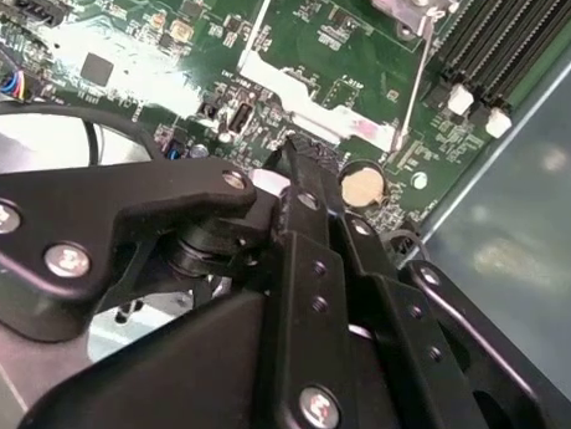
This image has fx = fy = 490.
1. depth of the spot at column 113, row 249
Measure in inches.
It's about 3.0 inches away.
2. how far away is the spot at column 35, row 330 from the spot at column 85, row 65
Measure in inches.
Looks like 6.0 inches.
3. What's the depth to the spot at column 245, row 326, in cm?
The spot at column 245, row 326 sits about 8.0 centimeters away.
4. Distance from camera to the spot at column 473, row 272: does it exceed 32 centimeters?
no
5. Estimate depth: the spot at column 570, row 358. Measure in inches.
Approximately 5.9 inches.
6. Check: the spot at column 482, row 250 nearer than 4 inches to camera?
no
